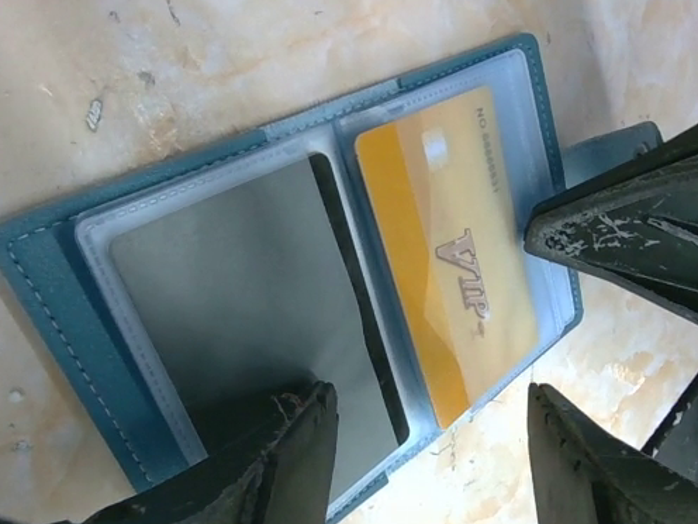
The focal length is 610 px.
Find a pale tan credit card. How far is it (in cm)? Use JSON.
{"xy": [429, 157], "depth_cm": 16.1}
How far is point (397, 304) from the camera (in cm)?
16.2
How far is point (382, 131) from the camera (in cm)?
15.1
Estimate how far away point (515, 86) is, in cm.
17.9
